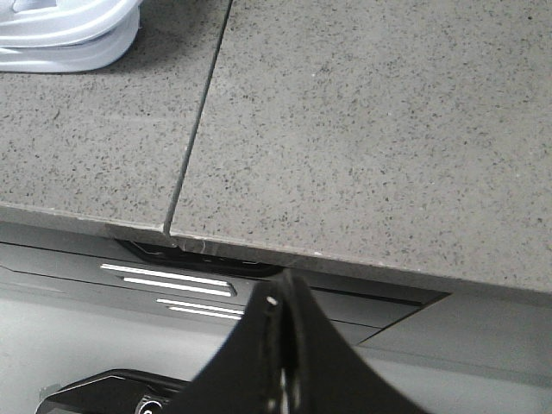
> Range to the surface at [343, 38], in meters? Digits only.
0.33
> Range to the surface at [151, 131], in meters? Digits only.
0.30
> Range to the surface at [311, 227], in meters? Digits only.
0.27
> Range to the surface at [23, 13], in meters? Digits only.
0.27
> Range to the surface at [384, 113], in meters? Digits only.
0.30
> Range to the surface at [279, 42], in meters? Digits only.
0.33
